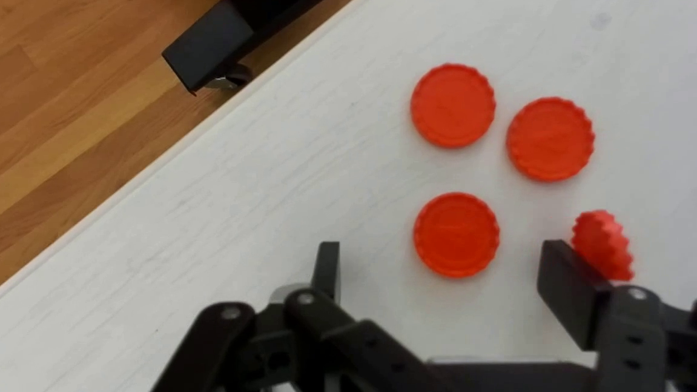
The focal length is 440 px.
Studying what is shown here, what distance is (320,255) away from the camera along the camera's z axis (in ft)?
0.479

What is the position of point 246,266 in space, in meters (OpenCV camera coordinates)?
(-0.039, 0.027, 0.168)

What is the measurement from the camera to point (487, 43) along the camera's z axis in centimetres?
17.0

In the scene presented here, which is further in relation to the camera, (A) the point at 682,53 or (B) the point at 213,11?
(B) the point at 213,11

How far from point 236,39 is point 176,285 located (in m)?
0.564

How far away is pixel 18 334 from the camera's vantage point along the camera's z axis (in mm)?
170

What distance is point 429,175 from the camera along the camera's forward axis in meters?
0.168

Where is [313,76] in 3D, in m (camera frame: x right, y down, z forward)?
(-0.013, -0.046, 0.171)

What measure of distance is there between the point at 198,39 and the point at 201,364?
2.166 feet

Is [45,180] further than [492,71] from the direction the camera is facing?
Yes

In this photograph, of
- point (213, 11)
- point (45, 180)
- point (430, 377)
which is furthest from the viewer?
point (45, 180)

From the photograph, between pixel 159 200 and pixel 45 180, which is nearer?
pixel 159 200

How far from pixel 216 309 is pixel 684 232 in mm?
169

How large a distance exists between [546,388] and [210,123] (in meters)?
0.144

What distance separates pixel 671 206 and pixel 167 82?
821 millimetres

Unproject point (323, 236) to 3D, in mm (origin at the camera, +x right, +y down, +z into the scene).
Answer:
(-10, 15, 168)

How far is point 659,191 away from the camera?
0.542 feet

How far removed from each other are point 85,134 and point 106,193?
113 mm

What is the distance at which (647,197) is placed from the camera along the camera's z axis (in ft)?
0.542

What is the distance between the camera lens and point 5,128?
831 millimetres

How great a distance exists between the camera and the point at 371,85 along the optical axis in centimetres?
17.0

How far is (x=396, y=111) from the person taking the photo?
0.555 feet

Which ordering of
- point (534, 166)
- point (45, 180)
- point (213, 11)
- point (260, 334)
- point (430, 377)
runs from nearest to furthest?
1. point (430, 377)
2. point (260, 334)
3. point (534, 166)
4. point (213, 11)
5. point (45, 180)
